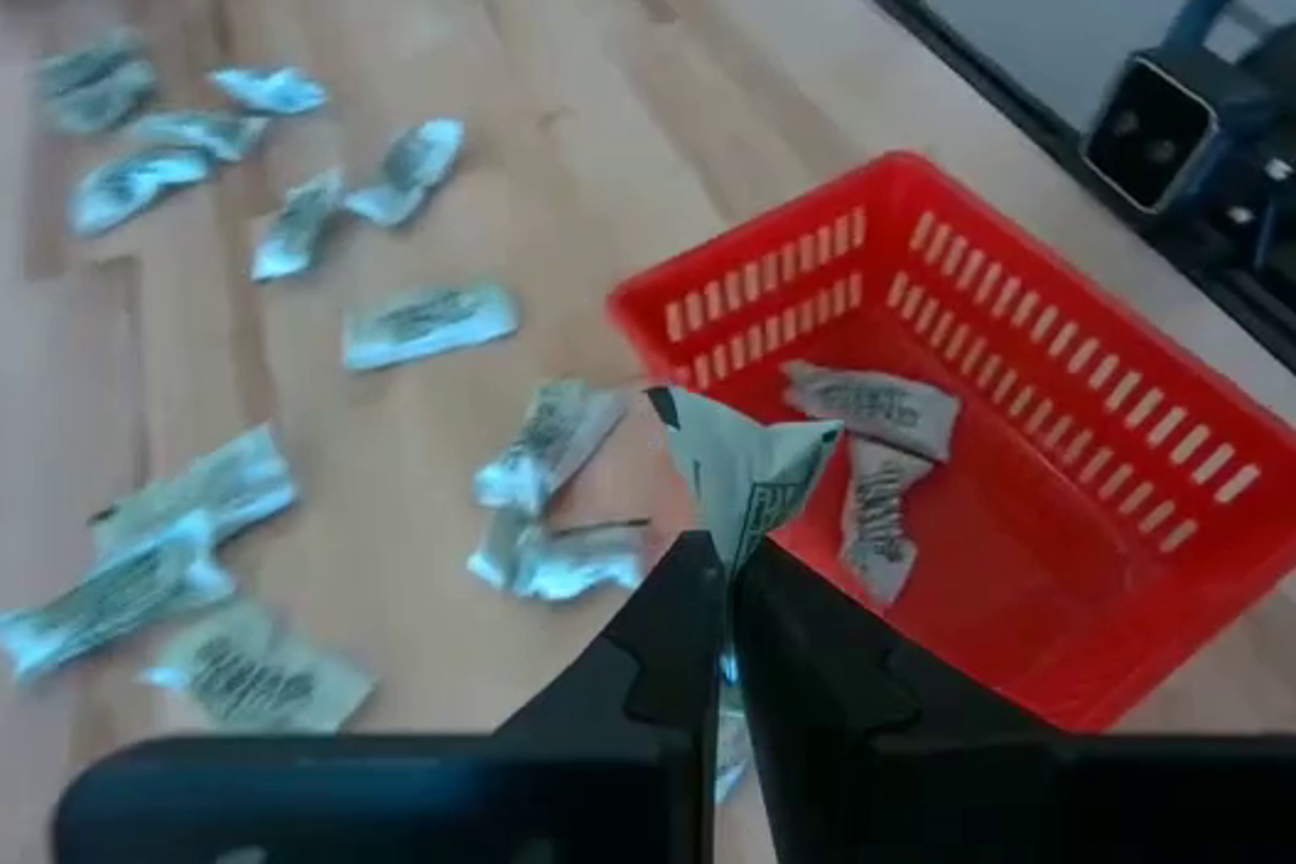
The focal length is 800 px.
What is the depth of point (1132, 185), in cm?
29.1
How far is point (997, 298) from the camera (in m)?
0.23
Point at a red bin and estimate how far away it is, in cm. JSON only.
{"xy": [1238, 509], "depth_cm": 19.7}
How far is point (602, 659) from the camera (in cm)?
7.0
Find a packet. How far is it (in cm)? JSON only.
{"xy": [740, 472], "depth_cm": 10.3}
